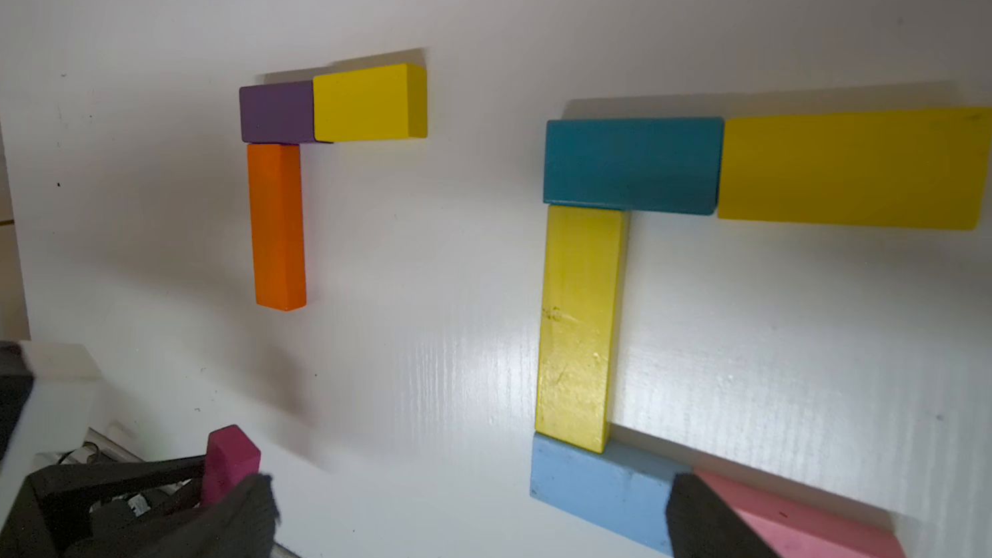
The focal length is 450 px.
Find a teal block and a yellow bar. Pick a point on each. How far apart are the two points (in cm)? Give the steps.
Teal block: at (626, 163), depth ~ 15.6 cm
Yellow bar: at (586, 233), depth ~ 16.9 cm
Gap in the image plane ~ 2.4 cm
Depth gap = 16.9 - 15.6 = 1.3 cm
Total distance = sqrt(gap in the image plane**2 + depth gap**2) = sqrt(2.4**2 + 1.3**2) = 2.7 cm
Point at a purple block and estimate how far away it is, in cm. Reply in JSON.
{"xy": [274, 105], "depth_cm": 24.0}
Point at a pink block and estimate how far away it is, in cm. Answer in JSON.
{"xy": [234, 455], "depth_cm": 24.6}
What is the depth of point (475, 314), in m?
0.208
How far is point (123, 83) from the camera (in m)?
0.329
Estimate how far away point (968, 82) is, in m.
0.124
